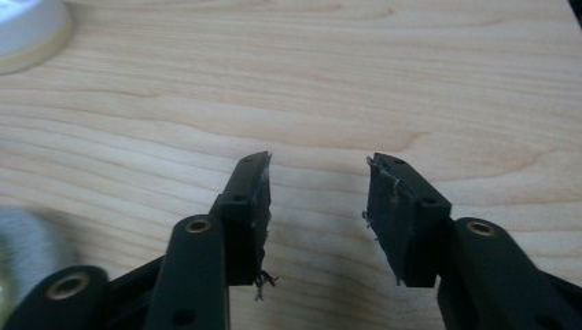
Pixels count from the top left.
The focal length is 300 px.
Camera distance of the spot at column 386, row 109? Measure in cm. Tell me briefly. Estimated at 15.0 cm.
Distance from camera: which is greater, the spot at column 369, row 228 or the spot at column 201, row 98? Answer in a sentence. The spot at column 201, row 98 is deeper.
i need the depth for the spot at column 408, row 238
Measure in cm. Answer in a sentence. The camera is 7.3 cm from the spot at column 408, row 238.
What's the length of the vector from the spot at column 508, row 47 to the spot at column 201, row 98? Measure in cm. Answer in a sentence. They're about 17.7 cm apart.
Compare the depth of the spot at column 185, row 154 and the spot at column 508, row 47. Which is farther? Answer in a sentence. The spot at column 508, row 47 is more distant.
